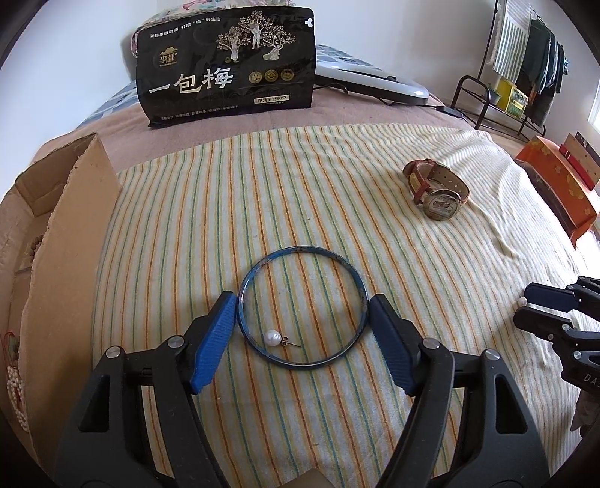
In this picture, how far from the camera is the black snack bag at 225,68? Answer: 22.1 cm
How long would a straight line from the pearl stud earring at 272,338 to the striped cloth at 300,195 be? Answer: 10.3 cm
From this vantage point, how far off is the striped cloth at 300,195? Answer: 16.8 cm
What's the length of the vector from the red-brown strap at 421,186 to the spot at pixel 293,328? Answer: 13.8 cm
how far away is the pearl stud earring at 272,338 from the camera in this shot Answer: 10.4 cm
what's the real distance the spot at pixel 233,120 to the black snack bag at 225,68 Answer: 7.5 cm
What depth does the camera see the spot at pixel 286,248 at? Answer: 13.7 cm
